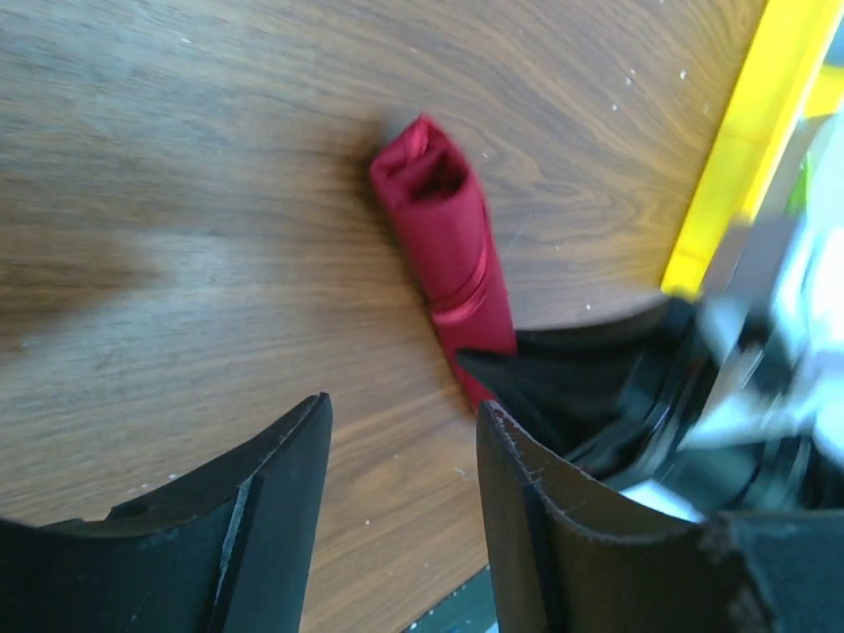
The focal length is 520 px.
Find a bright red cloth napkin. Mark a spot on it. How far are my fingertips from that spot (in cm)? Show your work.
Where the fingertips would meet: at (402, 405), depth ≈ 14.8 cm
Bright red cloth napkin: at (423, 178), depth ≈ 20.0 cm
Ahead = object depth - fingertip depth = 20.0 - 14.8 = 5.2 cm
Right of the fingertips ≈ 0.6 cm
Down from the fingertips ≈ -8.0 cm
Straight-line distance = √(ahead² + right² + down²) = √(5.2² + 0.6² + (-8.0)²) = 9.6 cm
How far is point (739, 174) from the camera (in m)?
0.50
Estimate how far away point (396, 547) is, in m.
0.36
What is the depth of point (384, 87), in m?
0.20
